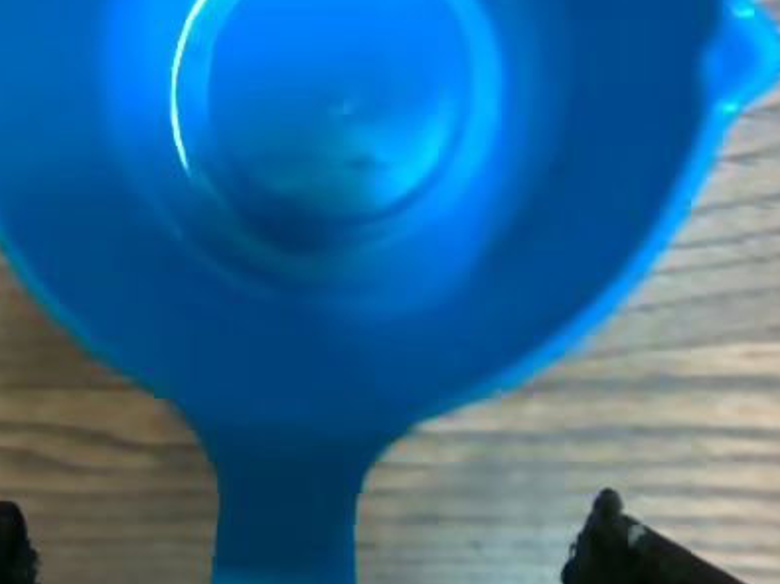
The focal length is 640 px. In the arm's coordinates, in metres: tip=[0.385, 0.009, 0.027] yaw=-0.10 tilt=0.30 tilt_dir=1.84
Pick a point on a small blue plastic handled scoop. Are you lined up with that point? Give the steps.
Small blue plastic handled scoop: pixel (336, 166)
Going straight down, the gripper lands at: (307, 539)
Offset right in the picture ≈ 0.000 m
Offset up in the picture ≈ 0.056 m
Picture right, in the arm's axes = (cos(yaw), sin(yaw)) = (cos(-0.10), sin(-0.10)) = (0.995, -0.100)
Picture up, in the arm's axes = (-sin(yaw), cos(yaw)) = (0.100, 0.995)
Move = offset right × picture right + offset up × picture up = 0.000 × (0.995, -0.100) + 0.056 × (0.100, 0.995) = (0.006, 0.056) m
New position = tip + move = (0.385, 0.009) + (0.006, 0.056) = (0.391, 0.065) m
Length of the move = √(0.006² + 0.056²) = 0.056 m
Lined up (within 0.02 m)? 0.056 ≥ 0.02, so no
